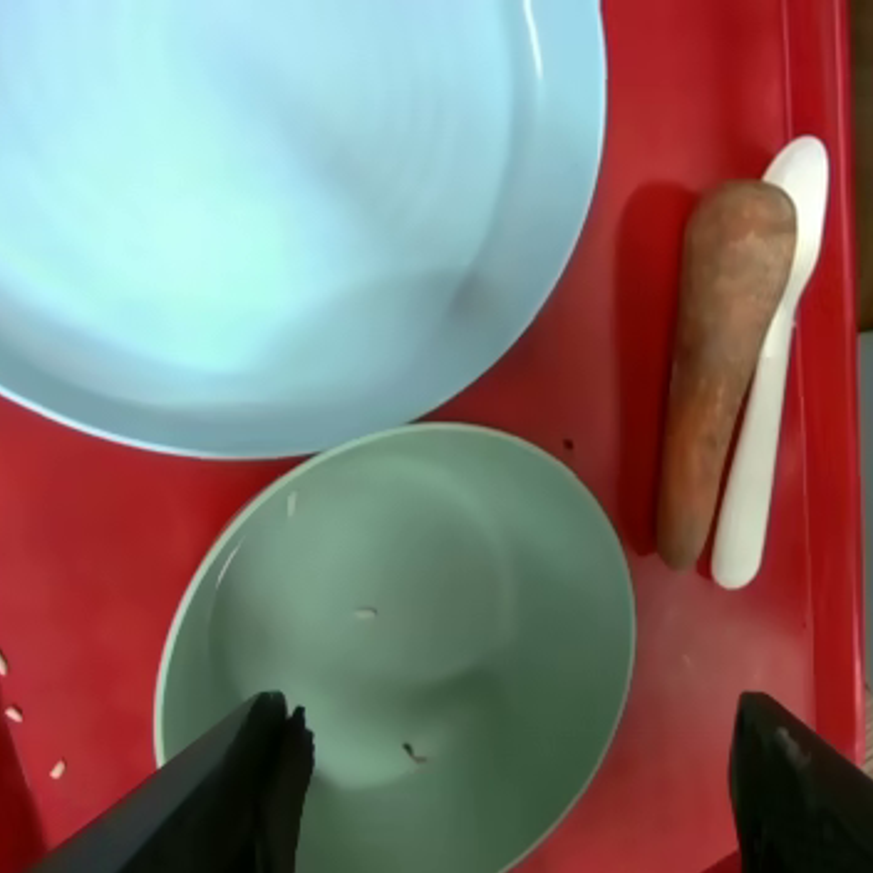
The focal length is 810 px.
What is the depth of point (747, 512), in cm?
28.5
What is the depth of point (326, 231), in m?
0.204
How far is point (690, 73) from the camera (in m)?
0.256
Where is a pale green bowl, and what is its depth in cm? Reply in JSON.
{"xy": [395, 651], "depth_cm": 22.8}
